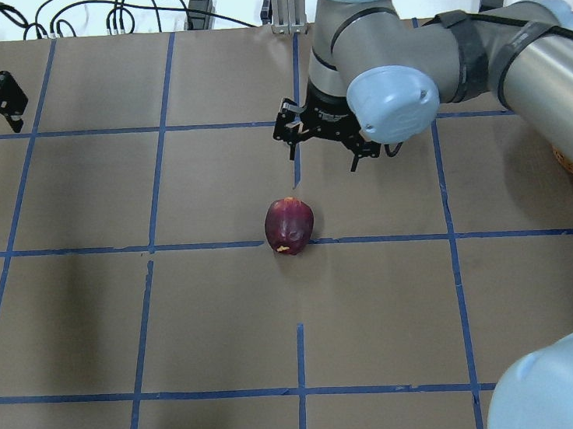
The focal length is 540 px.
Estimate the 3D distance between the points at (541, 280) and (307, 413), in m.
0.41
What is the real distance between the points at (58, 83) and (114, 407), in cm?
63.6
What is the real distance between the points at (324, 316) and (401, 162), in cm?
31.0
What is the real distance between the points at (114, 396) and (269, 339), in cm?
24.2
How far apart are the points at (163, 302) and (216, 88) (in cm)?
43.3
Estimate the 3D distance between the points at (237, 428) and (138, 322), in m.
0.23
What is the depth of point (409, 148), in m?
0.95
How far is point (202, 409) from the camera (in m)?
0.78
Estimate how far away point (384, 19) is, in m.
0.51
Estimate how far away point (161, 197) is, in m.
0.94
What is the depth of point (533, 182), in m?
0.91
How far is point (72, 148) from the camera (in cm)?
98.7
